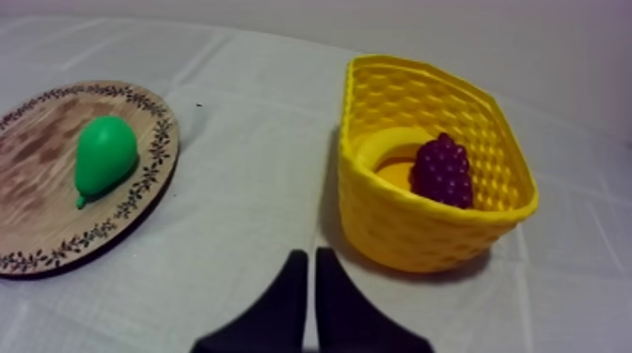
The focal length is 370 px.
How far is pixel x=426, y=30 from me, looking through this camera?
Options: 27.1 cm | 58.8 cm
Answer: 58.8 cm
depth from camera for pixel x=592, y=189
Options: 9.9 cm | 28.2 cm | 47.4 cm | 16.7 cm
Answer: 47.4 cm
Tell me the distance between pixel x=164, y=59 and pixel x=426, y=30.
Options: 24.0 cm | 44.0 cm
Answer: 44.0 cm
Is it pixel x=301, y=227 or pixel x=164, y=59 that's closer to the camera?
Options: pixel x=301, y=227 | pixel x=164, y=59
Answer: pixel x=301, y=227
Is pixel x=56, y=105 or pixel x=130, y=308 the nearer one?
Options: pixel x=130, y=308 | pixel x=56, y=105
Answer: pixel x=130, y=308
